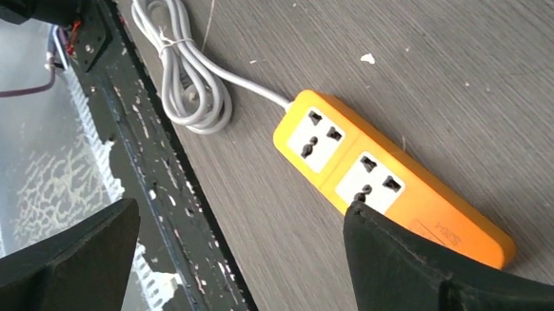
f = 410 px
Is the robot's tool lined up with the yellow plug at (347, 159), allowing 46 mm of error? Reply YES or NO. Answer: NO
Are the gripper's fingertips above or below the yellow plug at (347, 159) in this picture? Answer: below
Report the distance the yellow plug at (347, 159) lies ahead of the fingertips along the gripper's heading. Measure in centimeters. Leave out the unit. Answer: 8.5
